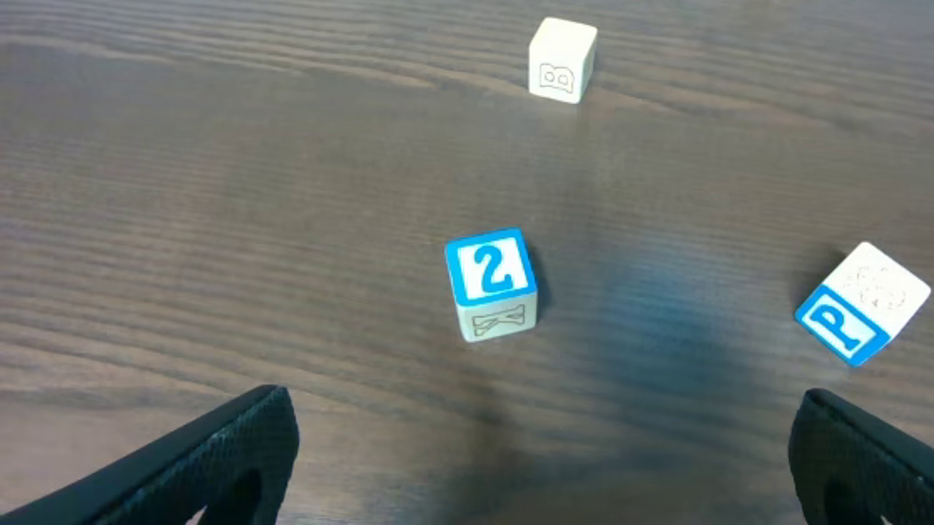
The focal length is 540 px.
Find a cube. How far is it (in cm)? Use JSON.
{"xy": [866, 300], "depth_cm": 19.9}
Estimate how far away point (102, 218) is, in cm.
25.0
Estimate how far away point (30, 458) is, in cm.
19.0
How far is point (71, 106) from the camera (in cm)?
29.2
